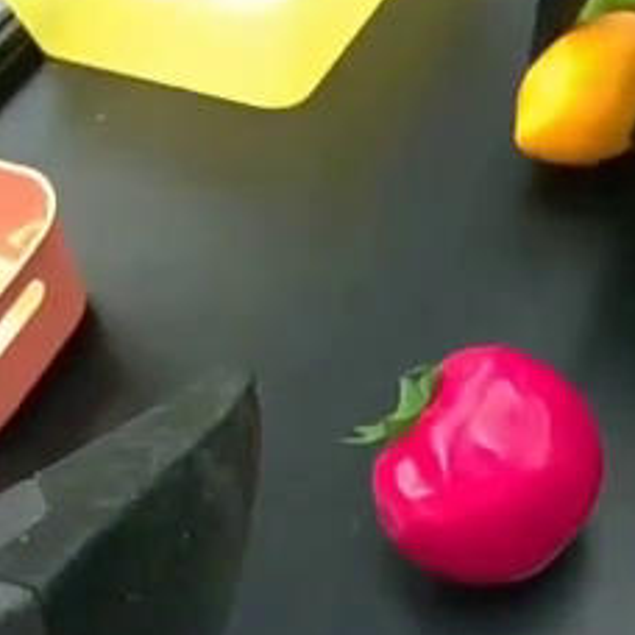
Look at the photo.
Query: With the gripper opened to 10 centimetres, will the red fruit @ (491, 460) fit between the fingers?
A. Yes
B. No
Result: A
Query: Give me the range from the camera to the red fruit @ (491, 460).
A. 24.4 centimetres
B. 52.7 centimetres
Result: A
